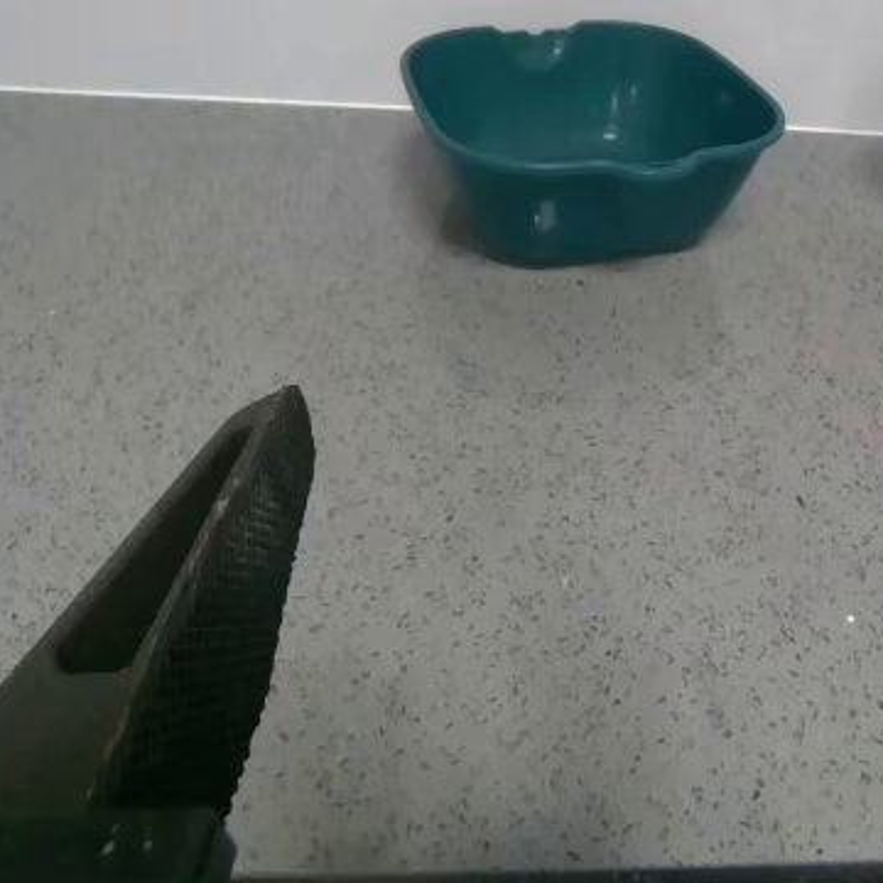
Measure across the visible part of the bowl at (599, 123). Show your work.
Real size ~ 18.8 cm
Opposite edges: (441, 149), (781, 134)
Size in pixels = sqrt((781 - 441)**2 + (149 - 134)**2) = 340 px
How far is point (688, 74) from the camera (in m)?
0.543
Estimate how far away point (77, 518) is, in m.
0.327
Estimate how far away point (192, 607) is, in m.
0.080
